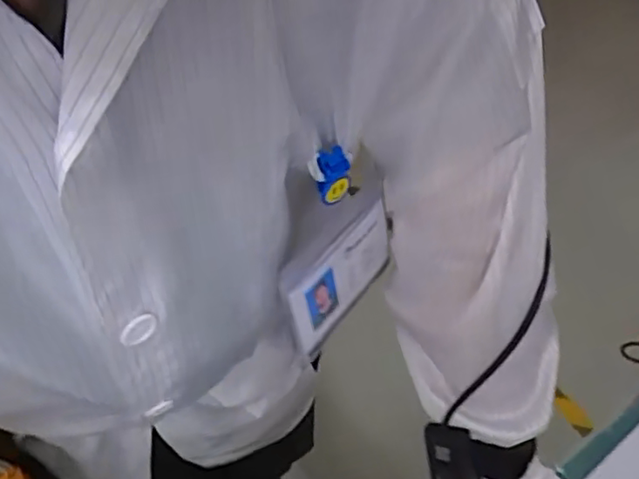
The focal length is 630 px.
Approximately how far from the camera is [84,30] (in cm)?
19.9

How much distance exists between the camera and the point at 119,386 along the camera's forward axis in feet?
1.156

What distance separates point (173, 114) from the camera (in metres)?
0.254

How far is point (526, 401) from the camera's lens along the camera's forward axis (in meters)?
0.467

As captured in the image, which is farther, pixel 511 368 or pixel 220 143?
pixel 511 368

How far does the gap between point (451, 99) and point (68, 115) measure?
17.5 centimetres

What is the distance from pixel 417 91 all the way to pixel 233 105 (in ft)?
0.309

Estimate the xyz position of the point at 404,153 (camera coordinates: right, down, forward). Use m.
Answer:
(0.044, -0.044, 0.325)

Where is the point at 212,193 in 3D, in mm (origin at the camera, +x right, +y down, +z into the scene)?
(-49, -21, 290)

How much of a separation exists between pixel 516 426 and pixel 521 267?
0.474ft

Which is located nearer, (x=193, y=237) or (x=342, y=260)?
(x=193, y=237)

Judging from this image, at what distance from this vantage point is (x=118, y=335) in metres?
0.313

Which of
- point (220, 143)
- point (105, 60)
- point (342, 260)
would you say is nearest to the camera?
point (105, 60)

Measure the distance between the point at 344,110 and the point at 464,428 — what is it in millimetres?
273

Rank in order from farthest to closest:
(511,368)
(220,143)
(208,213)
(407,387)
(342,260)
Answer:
(407,387), (511,368), (342,260), (208,213), (220,143)

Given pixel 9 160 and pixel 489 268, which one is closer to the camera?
pixel 9 160

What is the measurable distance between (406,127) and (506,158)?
6.6 cm

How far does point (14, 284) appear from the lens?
256 mm

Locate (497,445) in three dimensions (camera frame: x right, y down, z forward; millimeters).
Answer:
(132, 153, 470)

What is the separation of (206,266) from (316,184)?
7.2 centimetres

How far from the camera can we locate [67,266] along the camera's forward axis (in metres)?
0.264

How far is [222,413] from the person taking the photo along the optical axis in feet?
1.916

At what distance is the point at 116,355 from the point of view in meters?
0.324
